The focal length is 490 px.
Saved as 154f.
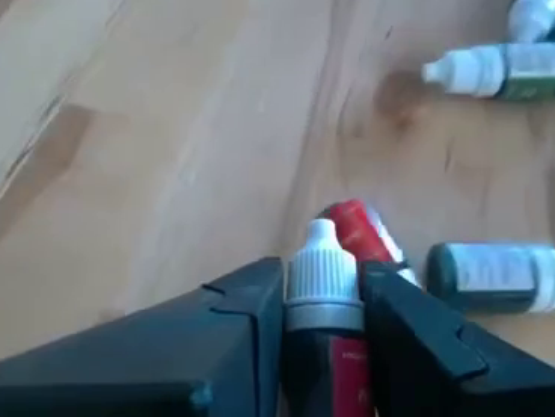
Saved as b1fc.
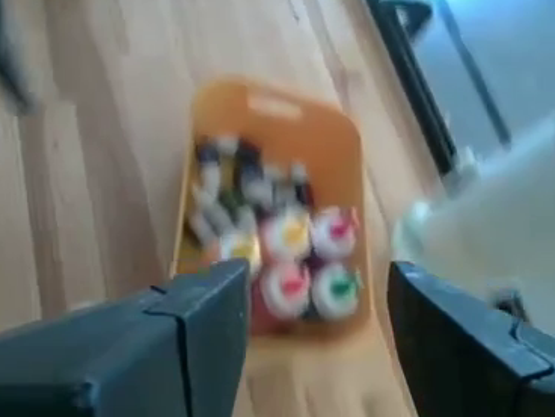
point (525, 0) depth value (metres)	2.445
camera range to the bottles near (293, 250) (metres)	0.321
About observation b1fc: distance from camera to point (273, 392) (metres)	0.382
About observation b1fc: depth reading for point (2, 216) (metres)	0.355
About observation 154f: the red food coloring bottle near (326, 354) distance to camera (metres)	0.087
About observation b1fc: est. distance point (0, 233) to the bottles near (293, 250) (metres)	0.211
